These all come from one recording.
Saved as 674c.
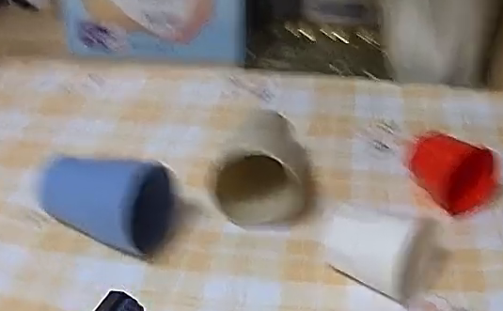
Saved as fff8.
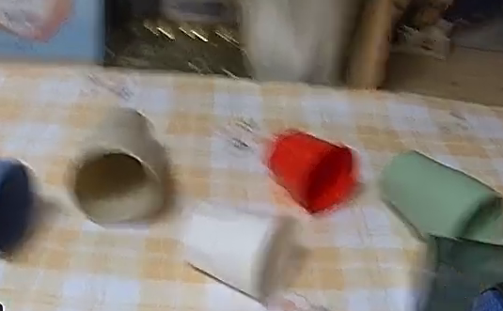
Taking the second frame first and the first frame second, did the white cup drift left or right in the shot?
Right
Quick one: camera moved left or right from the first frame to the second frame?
Right
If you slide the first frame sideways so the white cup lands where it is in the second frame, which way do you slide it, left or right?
Left
